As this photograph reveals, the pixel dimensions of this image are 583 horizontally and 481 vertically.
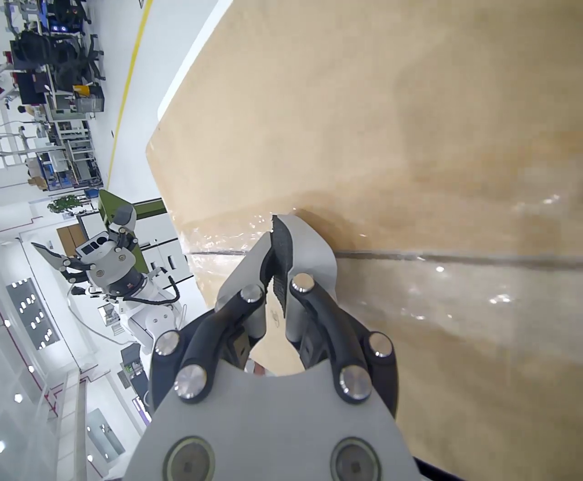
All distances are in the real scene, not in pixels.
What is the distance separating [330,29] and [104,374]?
7.123m

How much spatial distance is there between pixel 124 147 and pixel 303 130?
13.626 ft

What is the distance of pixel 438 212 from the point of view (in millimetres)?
63

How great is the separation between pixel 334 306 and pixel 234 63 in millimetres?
114

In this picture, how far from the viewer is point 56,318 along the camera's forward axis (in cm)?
453.6

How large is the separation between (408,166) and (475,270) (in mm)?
38

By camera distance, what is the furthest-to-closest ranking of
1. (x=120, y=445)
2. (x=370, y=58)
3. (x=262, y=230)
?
(x=120, y=445)
(x=262, y=230)
(x=370, y=58)

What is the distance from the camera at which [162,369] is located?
62 millimetres

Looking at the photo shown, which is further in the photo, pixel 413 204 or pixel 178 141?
pixel 178 141

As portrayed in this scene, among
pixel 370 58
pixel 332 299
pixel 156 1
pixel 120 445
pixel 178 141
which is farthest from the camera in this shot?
pixel 120 445

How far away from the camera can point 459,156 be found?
0.176 feet

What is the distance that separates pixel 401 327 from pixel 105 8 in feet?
12.962

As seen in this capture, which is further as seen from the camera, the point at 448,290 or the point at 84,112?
the point at 84,112

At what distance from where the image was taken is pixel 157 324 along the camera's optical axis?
15.69 inches

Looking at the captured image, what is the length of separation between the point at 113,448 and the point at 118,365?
5.635ft

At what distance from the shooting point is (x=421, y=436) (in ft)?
0.321

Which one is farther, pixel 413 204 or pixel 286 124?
pixel 286 124

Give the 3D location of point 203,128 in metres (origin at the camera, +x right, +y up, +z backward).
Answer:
(-0.049, 0.063, -0.132)

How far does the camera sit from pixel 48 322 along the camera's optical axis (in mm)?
4468

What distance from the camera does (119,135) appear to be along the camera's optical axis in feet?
10.659

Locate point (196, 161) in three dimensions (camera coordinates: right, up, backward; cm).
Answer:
(-6.1, 4.9, -15.2)

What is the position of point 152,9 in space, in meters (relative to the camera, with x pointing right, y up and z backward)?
(-1.032, 1.758, -1.541)

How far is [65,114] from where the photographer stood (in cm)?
358.9
